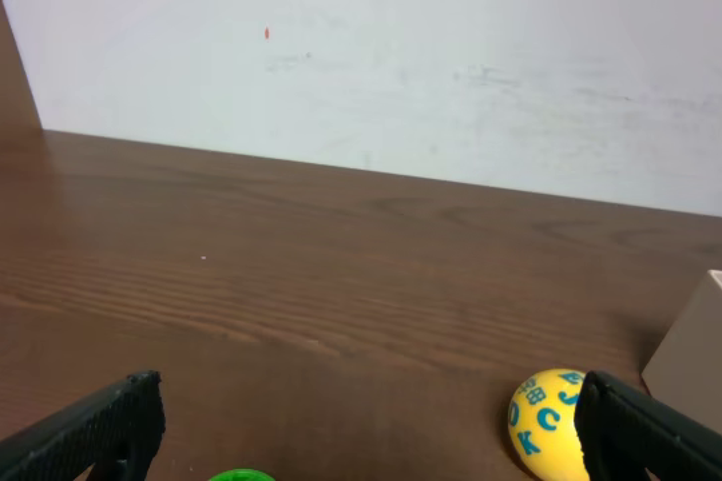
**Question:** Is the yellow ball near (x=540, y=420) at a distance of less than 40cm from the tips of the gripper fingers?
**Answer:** Yep.

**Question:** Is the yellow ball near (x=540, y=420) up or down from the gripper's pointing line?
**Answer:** Down.

